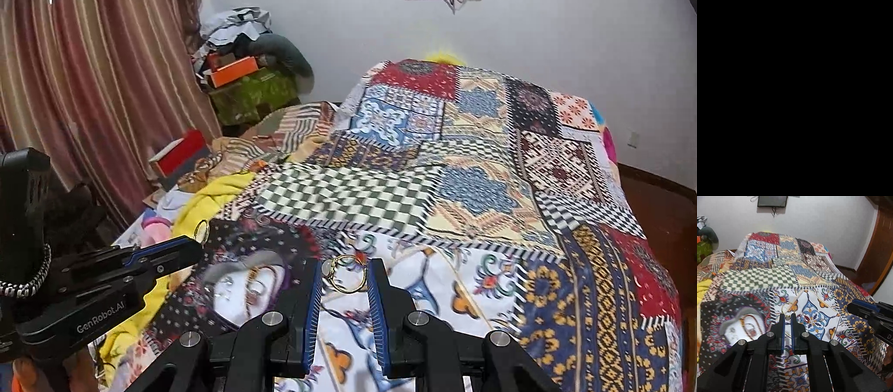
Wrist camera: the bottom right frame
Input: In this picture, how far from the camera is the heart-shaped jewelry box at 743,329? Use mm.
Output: 155 mm.
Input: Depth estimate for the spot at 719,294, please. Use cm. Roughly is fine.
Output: 20 cm.
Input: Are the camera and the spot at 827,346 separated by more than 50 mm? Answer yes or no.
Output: Yes.
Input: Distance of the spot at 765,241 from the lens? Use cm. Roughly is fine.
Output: 57 cm.
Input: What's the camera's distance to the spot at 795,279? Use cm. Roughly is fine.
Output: 30 cm.
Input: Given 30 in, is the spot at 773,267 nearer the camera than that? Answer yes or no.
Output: Yes.
